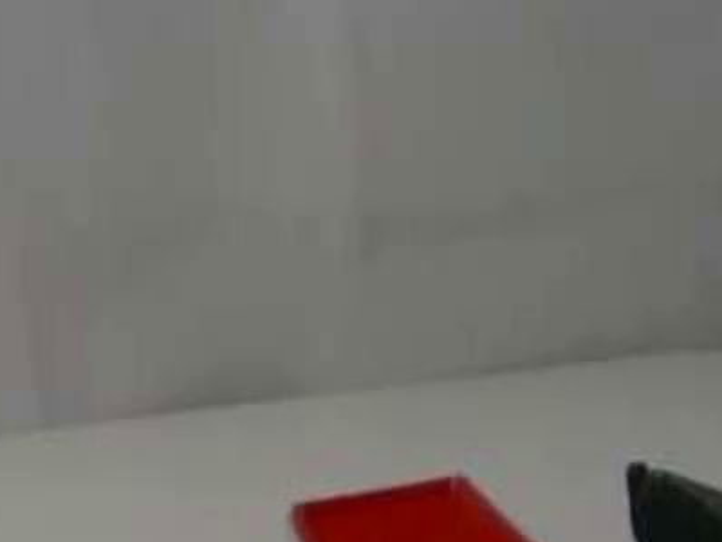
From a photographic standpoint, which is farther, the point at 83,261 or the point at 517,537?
the point at 83,261

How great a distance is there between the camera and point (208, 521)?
0.45m

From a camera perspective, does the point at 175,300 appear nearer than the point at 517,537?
No

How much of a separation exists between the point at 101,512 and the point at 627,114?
1.258 ft

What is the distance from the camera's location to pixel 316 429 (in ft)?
1.81

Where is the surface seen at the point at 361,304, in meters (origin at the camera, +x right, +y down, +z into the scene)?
(-0.001, 0.018, 0.598)

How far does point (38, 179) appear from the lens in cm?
55.2

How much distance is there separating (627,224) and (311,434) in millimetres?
237

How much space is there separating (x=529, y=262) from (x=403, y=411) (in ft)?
0.39

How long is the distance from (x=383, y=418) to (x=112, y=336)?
0.604 ft

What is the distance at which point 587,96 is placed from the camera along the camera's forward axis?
603mm

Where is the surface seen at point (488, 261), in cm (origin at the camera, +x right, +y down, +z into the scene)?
(8.2, -0.3, 60.8)

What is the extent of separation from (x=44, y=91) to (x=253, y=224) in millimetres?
149

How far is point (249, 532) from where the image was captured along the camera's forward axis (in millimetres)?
435

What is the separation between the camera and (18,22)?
53.9 centimetres

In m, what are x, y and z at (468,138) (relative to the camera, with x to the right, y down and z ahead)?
(0.066, -0.062, 0.595)

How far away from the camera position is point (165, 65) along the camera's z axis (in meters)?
0.56

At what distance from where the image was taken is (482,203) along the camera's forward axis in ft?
1.98

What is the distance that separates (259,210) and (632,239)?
0.814ft

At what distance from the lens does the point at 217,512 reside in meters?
0.46
